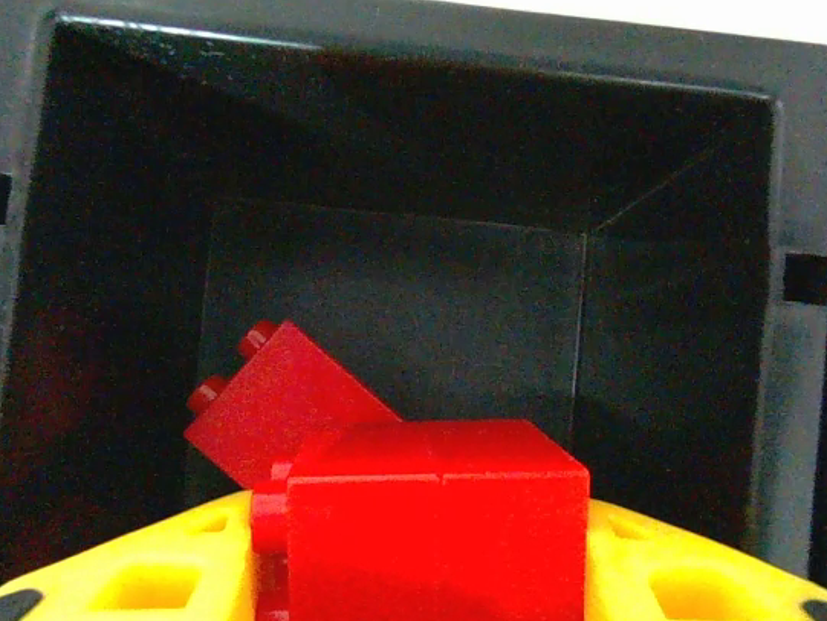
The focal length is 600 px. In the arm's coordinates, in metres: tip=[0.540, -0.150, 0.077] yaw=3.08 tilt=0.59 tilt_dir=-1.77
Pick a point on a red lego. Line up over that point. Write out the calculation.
Red lego: at (431, 539)
Going straight down, the gripper lands at: (419, 532)
Error right in the image: about -0.001 m
Error up in the image: about 0.005 m
Image right, in the arm's axes = (cos(yaw), sin(yaw)) = (cos(3.08), sin(3.08)) = (-0.998, 0.062)
Image up, in the arm's axes = (-sin(yaw), cos(yaw)) = (-0.062, -0.998)
Move = error right * image right + error up * image up = -0.001 * (-0.998, 0.062) + 0.005 * (-0.062, -0.998) = (0.001, -0.005) m
Target = tip + move = (0.540, -0.150) + (0.001, -0.005) = (0.541, -0.155) m
Distance to move = sqrt(0.001^2 + (-0.005)^2) = 0.005 m
Lined up before moving (within 0.02 m)? 0.005 < 0.02, so yes
